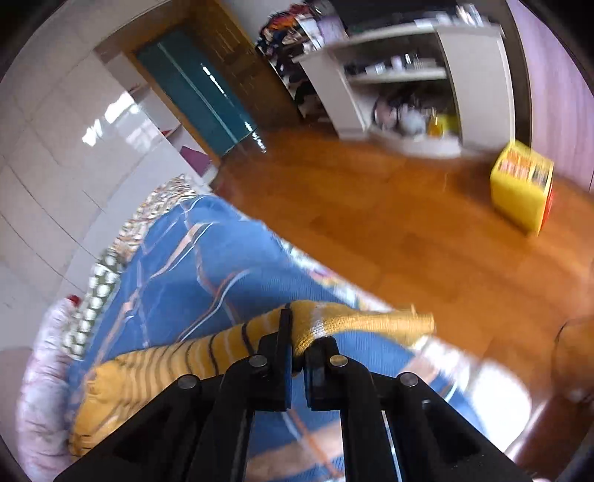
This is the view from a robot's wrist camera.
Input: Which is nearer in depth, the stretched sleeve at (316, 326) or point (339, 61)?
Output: The stretched sleeve at (316, 326).
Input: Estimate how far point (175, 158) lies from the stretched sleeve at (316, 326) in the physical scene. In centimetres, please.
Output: 223.4 centimeters.
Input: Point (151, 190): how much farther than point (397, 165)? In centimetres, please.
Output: 68.6 centimeters.
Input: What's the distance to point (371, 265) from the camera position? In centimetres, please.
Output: 82.8 centimeters.
